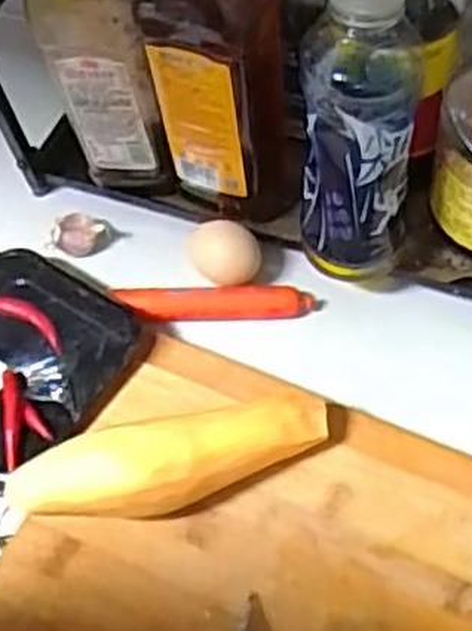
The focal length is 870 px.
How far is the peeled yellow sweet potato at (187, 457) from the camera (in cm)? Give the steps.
Opposite edges: (4, 496), (329, 436)
Actual span ~ 18.6 cm
Apparent span = sqrt((329 - 4)**2 + (496 - 436)**2) = 330 px
Distance from the camera = focal length * actual span / apparent span = 870 * 18.6 / 330 = 49.0 cm
